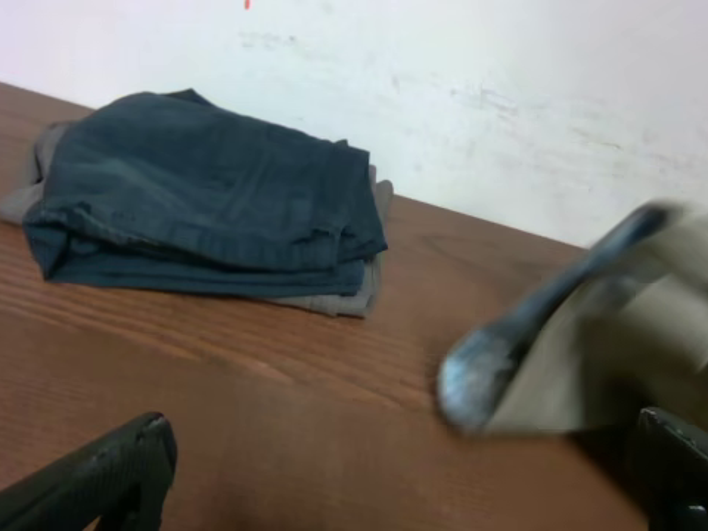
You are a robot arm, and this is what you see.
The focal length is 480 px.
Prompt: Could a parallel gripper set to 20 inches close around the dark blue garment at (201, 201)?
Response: yes

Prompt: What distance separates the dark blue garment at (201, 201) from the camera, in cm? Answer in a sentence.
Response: Along the camera's viewing axis, the dark blue garment at (201, 201) is 38.1 centimetres out.

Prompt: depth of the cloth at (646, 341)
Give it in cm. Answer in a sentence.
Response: Relative to the camera, the cloth at (646, 341) sits at a depth of 27.2 centimetres.

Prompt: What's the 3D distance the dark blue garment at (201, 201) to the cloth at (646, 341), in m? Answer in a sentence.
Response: The segment joining the dark blue garment at (201, 201) and the cloth at (646, 341) has a length of 0.333 metres.

